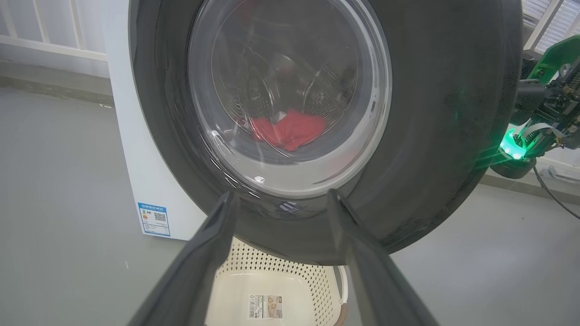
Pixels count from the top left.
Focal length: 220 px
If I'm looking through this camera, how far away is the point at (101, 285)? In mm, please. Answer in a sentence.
The depth is 452 millimeters.
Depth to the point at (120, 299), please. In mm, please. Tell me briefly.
About 444 millimeters from the camera.
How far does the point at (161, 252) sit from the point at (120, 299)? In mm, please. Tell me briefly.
Best guess: 126 millimeters.
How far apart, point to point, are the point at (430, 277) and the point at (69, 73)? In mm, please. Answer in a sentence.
It comes to 1801 millimeters.
